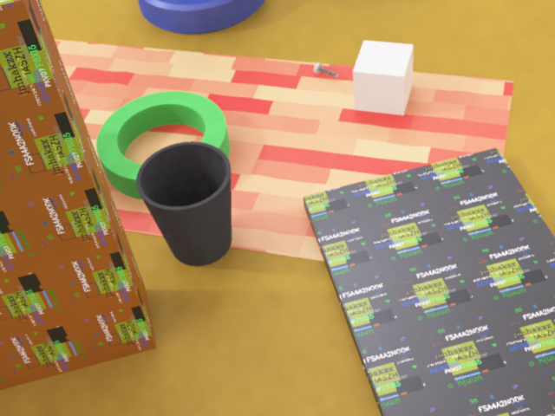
point-to-point distance the cup near [188, 185]–the block near [383, 77] (millimetres) = 192
the spot at [542, 263] ↔ the spot at [137, 305] distance (millimetres) = 283
camera depth of the spot at [450, 357] (millimetres) = 545
point-to-point distance the spot at [117, 201]–the spot at [13, 312] (millimetres) = 183
measured depth of the spot at [147, 300] (millimetres) = 618
